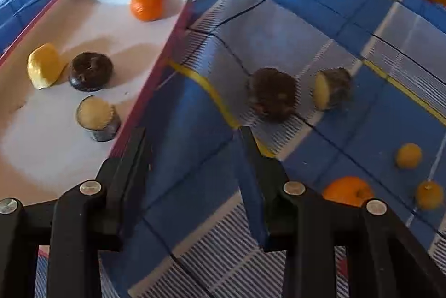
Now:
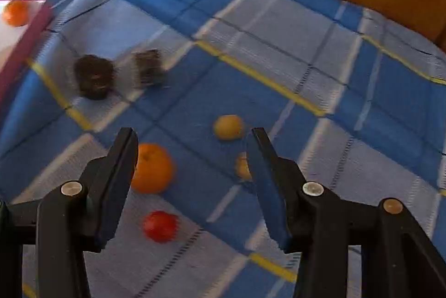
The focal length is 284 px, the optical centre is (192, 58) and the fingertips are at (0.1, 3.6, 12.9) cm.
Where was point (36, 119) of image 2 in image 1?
[205, 142]
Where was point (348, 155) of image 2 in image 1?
out of view
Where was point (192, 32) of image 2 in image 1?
[358, 49]
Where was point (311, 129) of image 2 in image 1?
out of view
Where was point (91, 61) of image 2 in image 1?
[275, 76]
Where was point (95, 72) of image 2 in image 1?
[281, 90]
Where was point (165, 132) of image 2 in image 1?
[353, 161]
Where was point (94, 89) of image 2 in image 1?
[283, 110]
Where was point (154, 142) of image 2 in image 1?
[346, 172]
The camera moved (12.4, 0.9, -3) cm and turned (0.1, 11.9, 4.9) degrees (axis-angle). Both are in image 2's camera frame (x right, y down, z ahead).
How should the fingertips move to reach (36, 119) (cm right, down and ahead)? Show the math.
Match in image 1: (205, 142)
Lens distortion: too large to triangulate
Estimated depth ≈ 24.7 cm
Right of the camera ≈ -15.5 cm
Down from the camera ≈ 6.0 cm
Offset = (right, down, depth) - fingertips = (-15.5, 6.0, 24.7) - (0.1, 3.6, 12.9) = (-15.6, 2.4, 11.8) cm
Between the fingers? no
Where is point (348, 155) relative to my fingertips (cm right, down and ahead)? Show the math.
Match in image 1: out of view, so can't triangulate
Estimated depth ≈ 23.7 cm
Right of the camera ≈ 15.4 cm
Down from the camera ≈ 9.6 cm
Offset = (right, down, depth) - fingertips = (15.4, 9.6, 23.7) - (0.1, 3.6, 12.9) = (15.3, 6.0, 10.8) cm
Between the fingers? no
